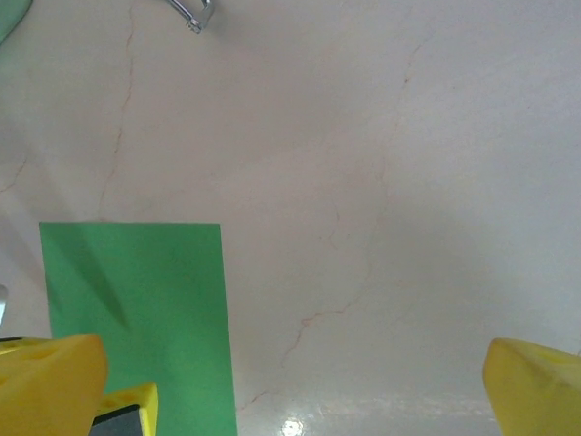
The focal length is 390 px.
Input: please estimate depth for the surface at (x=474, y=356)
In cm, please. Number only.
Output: 14.8
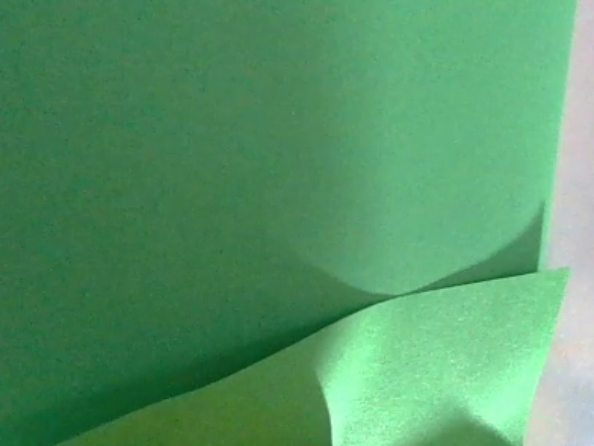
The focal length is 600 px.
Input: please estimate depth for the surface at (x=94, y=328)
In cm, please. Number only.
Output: 6.3
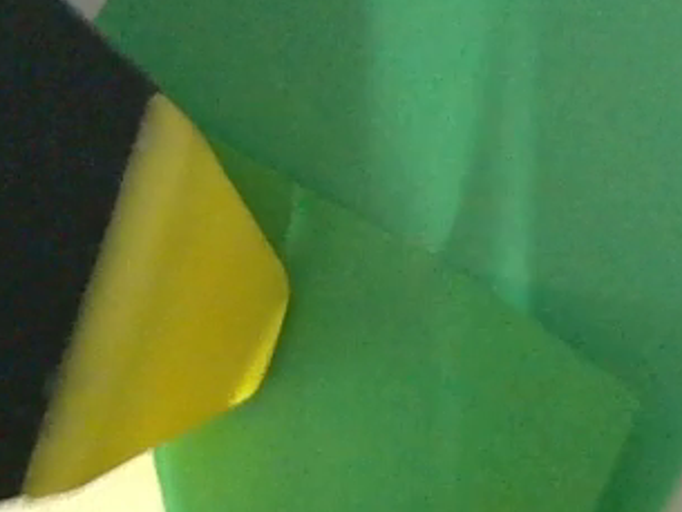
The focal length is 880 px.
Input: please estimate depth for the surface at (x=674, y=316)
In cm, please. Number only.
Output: 9.4
